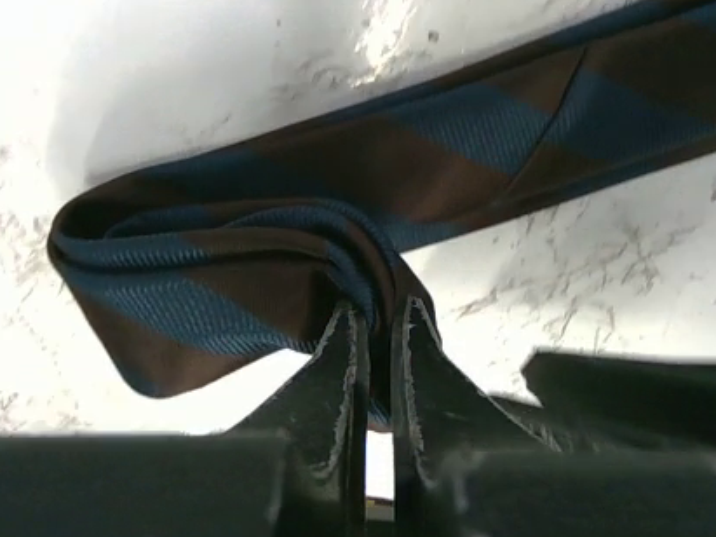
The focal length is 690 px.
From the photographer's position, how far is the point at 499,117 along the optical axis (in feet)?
0.540

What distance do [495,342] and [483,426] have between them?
15.1 cm

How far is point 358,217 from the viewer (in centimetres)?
14.8

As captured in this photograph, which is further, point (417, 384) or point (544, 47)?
point (544, 47)

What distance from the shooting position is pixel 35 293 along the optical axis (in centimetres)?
19.0

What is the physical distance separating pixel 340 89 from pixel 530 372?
0.096 metres

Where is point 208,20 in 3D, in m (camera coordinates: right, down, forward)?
(-0.034, -0.056, 0.152)

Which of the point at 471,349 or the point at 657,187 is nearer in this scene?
the point at 657,187

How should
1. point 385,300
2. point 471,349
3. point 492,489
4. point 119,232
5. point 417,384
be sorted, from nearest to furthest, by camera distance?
point 492,489, point 417,384, point 385,300, point 119,232, point 471,349

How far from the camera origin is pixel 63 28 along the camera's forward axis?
0.489ft

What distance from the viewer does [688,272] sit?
0.223 m

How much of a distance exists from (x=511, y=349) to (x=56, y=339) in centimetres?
14.2

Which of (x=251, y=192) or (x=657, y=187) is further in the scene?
(x=657, y=187)

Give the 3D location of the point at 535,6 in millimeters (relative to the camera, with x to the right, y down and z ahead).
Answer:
(43, -63, 160)

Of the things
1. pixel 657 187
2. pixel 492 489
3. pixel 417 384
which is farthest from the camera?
pixel 657 187

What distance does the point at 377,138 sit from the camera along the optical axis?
0.168m

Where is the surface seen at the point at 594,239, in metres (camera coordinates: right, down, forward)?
(0.073, -0.009, 0.208)

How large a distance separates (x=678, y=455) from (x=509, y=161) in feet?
0.469

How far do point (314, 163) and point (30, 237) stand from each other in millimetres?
77

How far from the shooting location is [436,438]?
77 millimetres

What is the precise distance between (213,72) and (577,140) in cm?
9.1

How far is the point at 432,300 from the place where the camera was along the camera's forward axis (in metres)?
0.213

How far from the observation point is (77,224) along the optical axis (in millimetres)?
165
